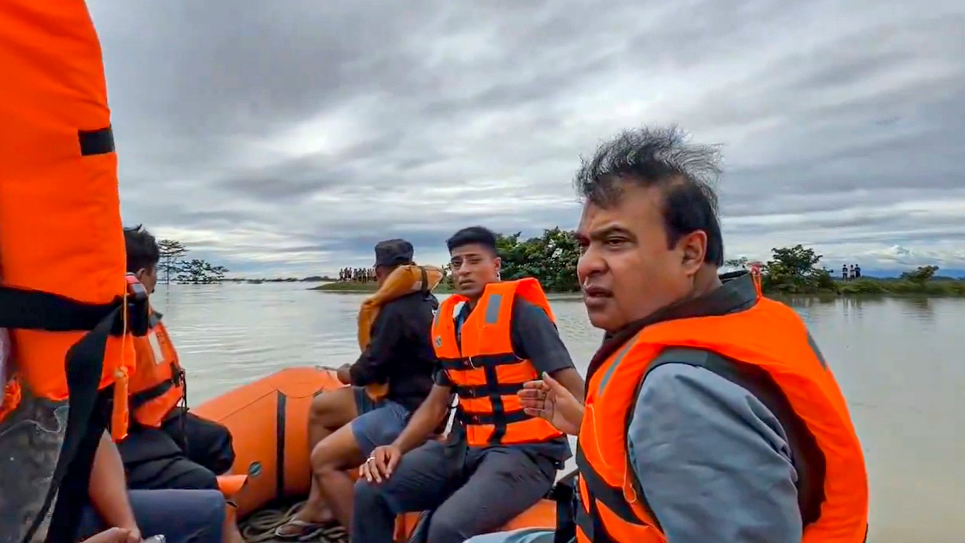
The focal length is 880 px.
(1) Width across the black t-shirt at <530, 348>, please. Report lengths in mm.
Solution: 535mm
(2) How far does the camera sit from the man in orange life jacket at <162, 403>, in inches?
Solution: 112.5in.
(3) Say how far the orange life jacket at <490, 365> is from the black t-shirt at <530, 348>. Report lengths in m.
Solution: Close to 0.148m.
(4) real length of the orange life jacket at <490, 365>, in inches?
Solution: Probably 20.7in.
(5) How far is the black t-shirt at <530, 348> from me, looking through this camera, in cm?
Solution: That's 289.0cm.
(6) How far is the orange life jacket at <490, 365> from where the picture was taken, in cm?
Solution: Maybe 293.1cm.
